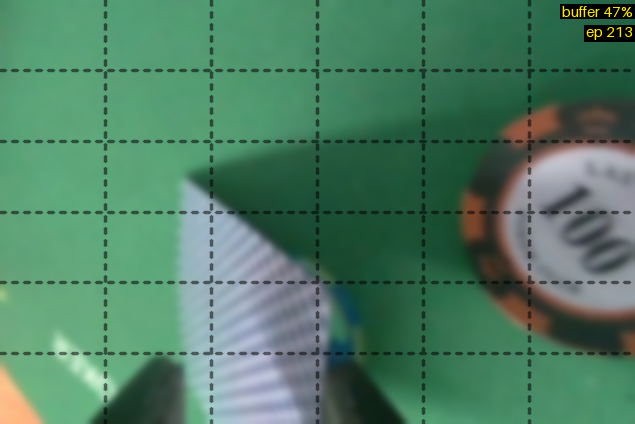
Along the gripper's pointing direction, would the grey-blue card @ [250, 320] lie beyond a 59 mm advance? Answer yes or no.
No
